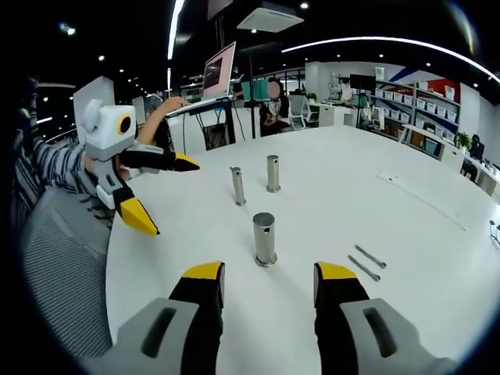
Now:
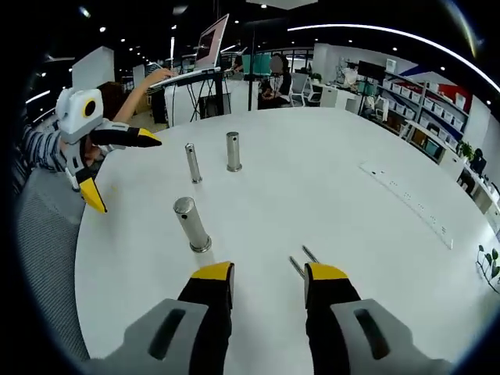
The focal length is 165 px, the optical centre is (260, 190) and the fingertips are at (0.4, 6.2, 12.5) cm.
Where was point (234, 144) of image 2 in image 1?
[275, 166]
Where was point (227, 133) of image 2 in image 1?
[268, 157]
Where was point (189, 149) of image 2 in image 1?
[236, 172]
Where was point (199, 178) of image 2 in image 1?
[244, 200]
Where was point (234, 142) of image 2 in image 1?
[275, 164]
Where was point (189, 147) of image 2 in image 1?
[236, 170]
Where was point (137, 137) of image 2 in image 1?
[174, 161]
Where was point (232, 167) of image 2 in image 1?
[272, 188]
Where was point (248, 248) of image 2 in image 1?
[302, 259]
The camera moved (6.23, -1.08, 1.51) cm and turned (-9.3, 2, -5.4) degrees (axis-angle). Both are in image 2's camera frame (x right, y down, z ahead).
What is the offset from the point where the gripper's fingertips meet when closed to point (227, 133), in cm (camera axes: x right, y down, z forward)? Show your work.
In image 1: (268, 157)
Lens distortion: small
Corrected for the turn = (268, 157) rotated by (9.3, -2, 5.4) degrees = (267, 129)
Shift in x = 267 - 227 = 40 px
Pixels from centre = 267 - 260 = 7 px
Depth = (focal length * move right - pixels from centre * move ahead) / shift = (165 * 6.23 - 7 * 1.51) / 40 = (1027.95 - 10.57) / 40 = 1017.38 / 40 = 25.4 cm
Right of the camera ~ -5.3 cm
Down from the camera ~ -9.3 cm
From the fingertips = (right, down, depth) - fingertips = (-5.3, -9.3, 25.4) - (0.4, 6.2, 12.5) = (-5.7, -15.5, 12.9) cm
Would the fingertips close on that exact spot? no
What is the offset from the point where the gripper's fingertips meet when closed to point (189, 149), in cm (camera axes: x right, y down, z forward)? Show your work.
In image 1: (236, 172)
Lens distortion: too large to triangulate
Estimated depth ~ 21.4 cm
Right of the camera ~ -10.0 cm
Down from the camera ~ -5.9 cm
From the fingertips = (right, down, depth) - fingertips = (-10.0, -5.9, 21.4) - (0.4, 6.2, 12.5) = (-10.4, -12.1, 8.9) cm
Would the fingertips close on that exact spot? no
